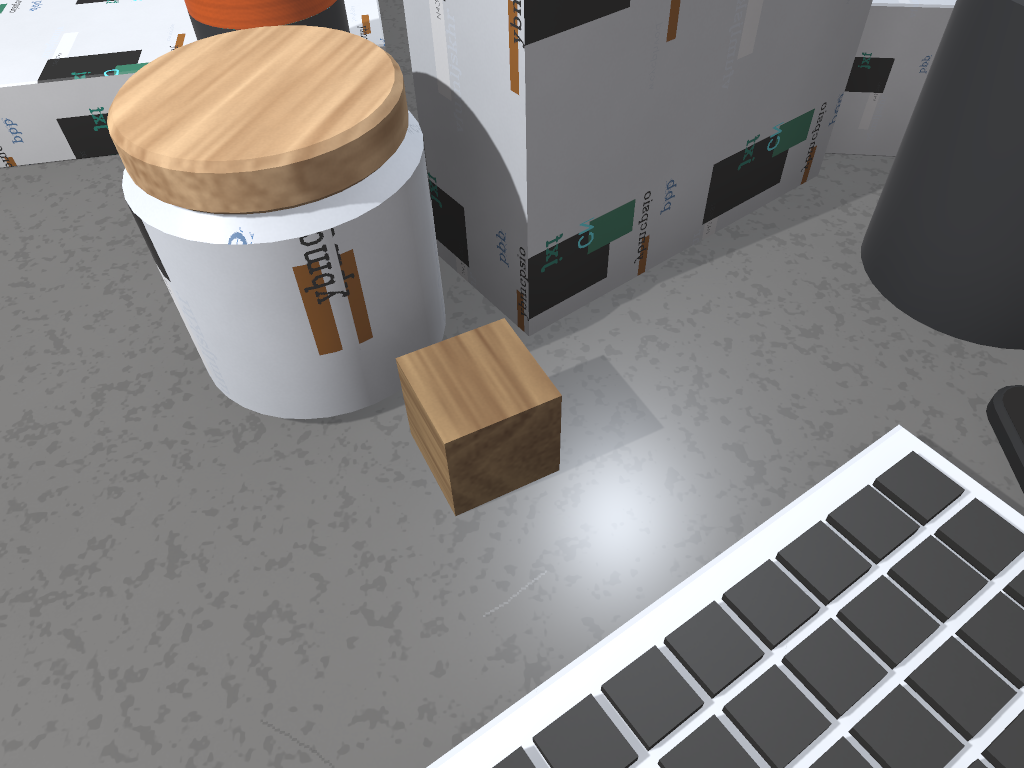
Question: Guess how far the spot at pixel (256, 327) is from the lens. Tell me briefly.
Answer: Close to 21.0 cm.

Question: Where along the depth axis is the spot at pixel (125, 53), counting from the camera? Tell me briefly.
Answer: Approximately 34.3 cm.

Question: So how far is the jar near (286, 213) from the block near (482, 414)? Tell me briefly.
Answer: Around 7.1 cm, point to point.

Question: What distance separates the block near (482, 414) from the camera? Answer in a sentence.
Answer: That's 20.1 cm.

